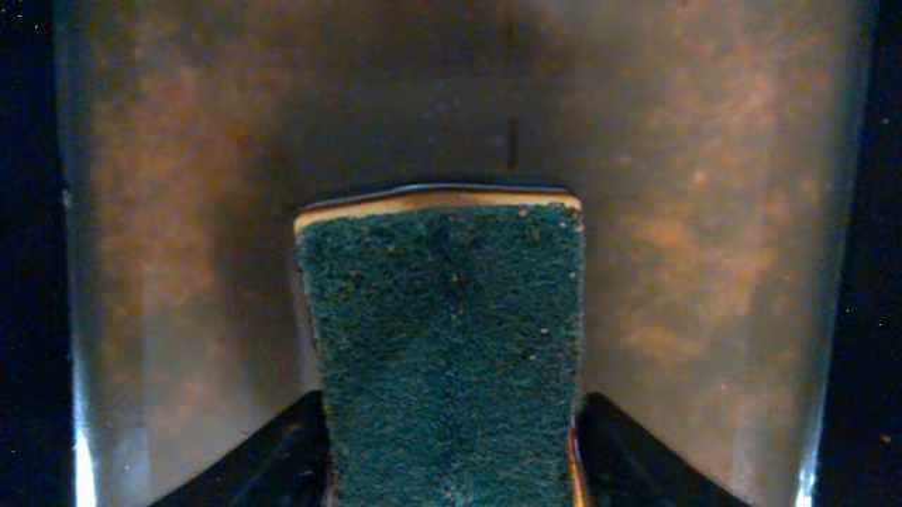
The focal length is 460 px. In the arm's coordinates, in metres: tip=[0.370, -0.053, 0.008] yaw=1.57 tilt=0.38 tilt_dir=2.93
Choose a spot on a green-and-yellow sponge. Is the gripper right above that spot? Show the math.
Green-and-yellow sponge: pixel (444, 351)
Going straight down, the gripper lands at: (450, 416)
Offset right in the picture ≈ -0.002 m
Offset up in the picture ≈ 0.018 m
Picture right, in the arm's axes = (cos(yaw), sin(yaw)) = (cos(1.57), sin(1.57)) = (0.001, 1.000)
Picture up, in the arm's axes = (-sin(yaw), cos(yaw)) = (-1.000, 0.001)
Move = offset right × picture right + offset up × picture up = -0.002 × (0.001, 1.000) + 0.018 × (-1.000, 0.001) = (-0.018, -0.002) m
Target = tip + move = (0.370, -0.053) + (-0.018, -0.002) = (0.352, -0.055) m
Distance to move = √((-0.018)² + (-0.002)²) = 0.018 m
Lined up (within 0.02 m)? 0.018 < 0.02, so yes
